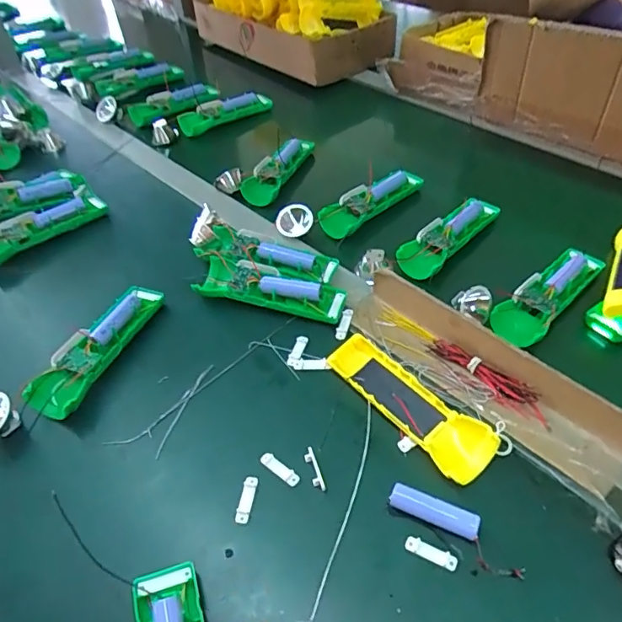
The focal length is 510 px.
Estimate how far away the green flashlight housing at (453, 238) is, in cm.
60.5
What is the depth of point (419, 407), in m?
0.43
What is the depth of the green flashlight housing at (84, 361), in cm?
51.5
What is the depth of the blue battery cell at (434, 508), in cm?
38.3
